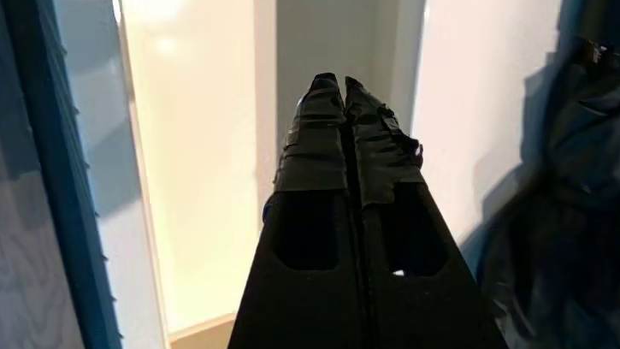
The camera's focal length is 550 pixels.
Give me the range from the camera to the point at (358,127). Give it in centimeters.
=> 11.6 centimetres.
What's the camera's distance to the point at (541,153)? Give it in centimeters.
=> 32.3 centimetres.
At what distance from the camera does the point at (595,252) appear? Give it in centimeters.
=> 29.0 centimetres.
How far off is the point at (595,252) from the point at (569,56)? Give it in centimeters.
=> 10.4 centimetres.
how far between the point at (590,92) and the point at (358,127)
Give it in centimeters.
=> 20.1 centimetres.
